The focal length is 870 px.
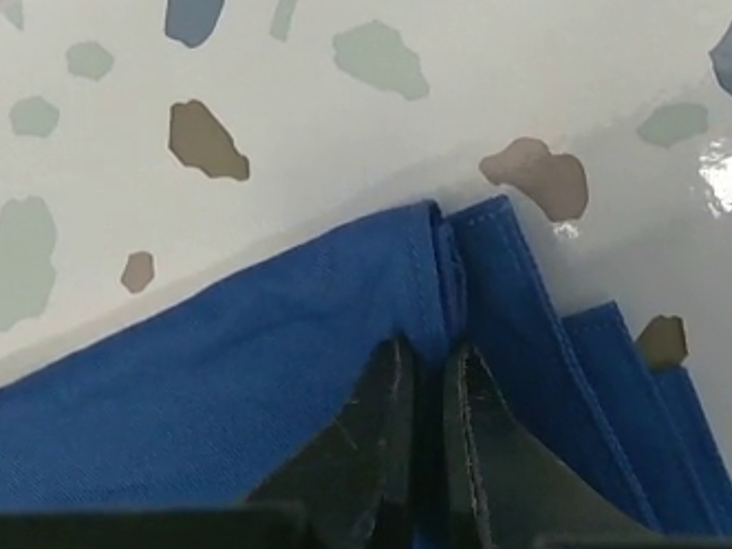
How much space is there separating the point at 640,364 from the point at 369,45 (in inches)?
2.91

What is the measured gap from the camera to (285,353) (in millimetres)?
160

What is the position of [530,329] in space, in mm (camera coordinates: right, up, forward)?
(28, -9, 146)

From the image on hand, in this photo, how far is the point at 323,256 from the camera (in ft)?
0.513

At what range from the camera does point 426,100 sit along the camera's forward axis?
15.4 cm

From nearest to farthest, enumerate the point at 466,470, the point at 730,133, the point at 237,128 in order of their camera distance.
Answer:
1. the point at 466,470
2. the point at 730,133
3. the point at 237,128

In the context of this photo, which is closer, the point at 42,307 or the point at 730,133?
the point at 730,133

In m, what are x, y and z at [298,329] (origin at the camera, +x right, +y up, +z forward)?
(-0.012, -0.010, 0.159)

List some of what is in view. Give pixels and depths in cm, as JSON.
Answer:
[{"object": "cloth", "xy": [157, 380], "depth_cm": 16.7}]

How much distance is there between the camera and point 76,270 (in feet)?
0.575

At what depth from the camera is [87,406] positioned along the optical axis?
172 mm

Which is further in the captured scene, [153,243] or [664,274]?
[153,243]

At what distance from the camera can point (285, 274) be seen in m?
0.159

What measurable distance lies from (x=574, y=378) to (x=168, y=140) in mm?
88

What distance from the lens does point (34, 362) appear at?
0.179 meters

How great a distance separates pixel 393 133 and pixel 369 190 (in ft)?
0.037

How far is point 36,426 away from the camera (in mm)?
175

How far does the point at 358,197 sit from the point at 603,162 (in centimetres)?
4.4
